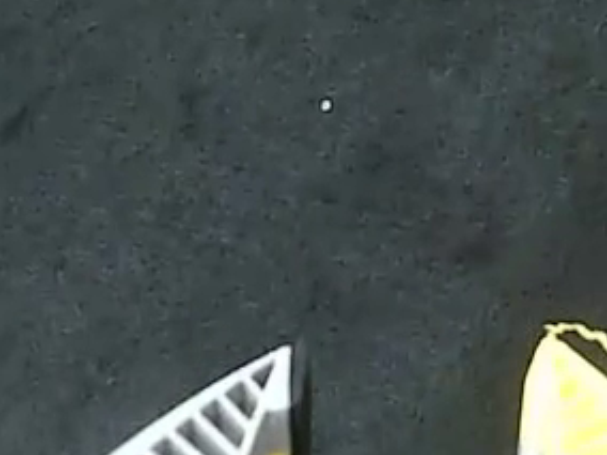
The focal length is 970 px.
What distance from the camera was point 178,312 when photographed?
19.0cm

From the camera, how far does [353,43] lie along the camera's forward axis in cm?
19.8

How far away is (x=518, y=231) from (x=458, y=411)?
0.035 meters

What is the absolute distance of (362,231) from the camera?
0.612 ft

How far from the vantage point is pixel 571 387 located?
4.50 inches

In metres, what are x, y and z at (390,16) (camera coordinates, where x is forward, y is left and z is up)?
(0.198, -0.018, 0.043)

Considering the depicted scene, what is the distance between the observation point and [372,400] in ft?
0.582

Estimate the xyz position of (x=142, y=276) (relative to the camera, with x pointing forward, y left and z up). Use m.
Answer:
(0.194, 0.032, -0.010)

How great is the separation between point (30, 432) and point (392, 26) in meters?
0.107

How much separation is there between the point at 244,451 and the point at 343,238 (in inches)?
3.34

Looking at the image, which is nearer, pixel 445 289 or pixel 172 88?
pixel 445 289

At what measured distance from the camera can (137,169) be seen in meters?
0.200

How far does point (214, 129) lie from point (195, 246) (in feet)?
0.081

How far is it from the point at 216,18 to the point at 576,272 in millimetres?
91

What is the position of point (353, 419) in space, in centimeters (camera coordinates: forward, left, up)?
(17.7, -0.9, -3.5)

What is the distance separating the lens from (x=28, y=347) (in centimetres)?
19.4

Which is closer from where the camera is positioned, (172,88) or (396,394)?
(396,394)

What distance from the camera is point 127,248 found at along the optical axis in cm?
19.6

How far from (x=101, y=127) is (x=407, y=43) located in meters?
0.066

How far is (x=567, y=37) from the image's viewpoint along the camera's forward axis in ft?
0.619
